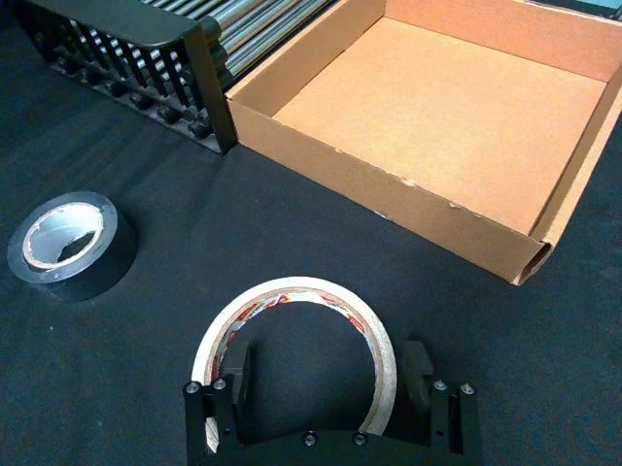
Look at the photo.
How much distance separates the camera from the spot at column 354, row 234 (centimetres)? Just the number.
22.1
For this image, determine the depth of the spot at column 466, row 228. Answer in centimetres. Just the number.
18.7
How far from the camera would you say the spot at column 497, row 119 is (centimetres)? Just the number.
26.3
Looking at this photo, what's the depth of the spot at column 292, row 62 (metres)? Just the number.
0.270
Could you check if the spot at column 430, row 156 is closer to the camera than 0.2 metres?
Nope.
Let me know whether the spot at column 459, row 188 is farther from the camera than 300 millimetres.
Nope.
